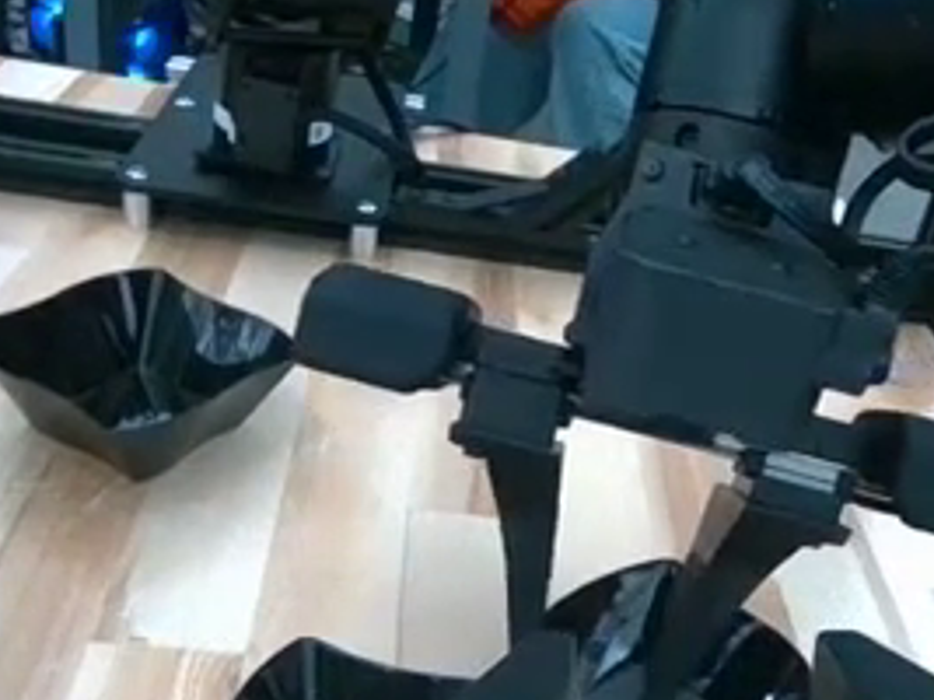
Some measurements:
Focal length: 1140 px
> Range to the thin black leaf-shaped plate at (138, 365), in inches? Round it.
16
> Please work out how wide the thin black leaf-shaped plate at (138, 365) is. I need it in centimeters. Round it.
8
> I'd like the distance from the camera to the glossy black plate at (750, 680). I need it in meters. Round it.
0.30
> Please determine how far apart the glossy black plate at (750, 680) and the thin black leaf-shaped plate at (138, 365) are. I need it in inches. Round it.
10
